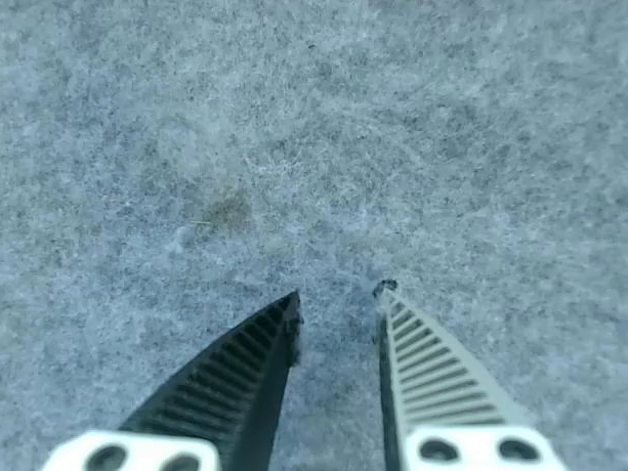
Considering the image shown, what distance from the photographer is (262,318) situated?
0.116 meters

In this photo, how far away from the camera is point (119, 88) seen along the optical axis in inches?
5.95

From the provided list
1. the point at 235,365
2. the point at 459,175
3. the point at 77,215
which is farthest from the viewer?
the point at 77,215

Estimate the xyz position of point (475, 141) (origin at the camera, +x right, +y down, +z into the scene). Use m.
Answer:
(0.044, -0.026, 0.127)

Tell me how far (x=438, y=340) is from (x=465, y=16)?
91mm

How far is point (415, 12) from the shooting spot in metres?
0.133

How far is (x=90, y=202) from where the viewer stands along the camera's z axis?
15.0 cm

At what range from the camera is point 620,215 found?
0.118 meters

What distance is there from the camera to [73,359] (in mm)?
147

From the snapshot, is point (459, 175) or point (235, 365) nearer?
point (235, 365)

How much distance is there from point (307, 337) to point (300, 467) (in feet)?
0.118

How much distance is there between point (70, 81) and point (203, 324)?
9.3cm

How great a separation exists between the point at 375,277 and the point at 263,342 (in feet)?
0.124

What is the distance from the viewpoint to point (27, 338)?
151mm

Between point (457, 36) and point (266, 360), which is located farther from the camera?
point (457, 36)

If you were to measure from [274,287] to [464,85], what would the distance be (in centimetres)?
7.8

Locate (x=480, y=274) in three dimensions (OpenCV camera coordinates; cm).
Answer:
(4.5, 1.1, 12.4)

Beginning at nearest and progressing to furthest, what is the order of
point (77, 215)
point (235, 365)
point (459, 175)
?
1. point (235, 365)
2. point (459, 175)
3. point (77, 215)

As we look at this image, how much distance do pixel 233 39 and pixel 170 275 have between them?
2.97 inches

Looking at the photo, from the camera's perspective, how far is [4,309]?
15.4 cm

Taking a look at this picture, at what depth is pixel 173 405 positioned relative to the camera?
0.088 meters

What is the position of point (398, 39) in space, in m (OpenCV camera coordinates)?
(0.024, -0.057, 0.134)

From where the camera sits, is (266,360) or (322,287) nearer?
(266,360)
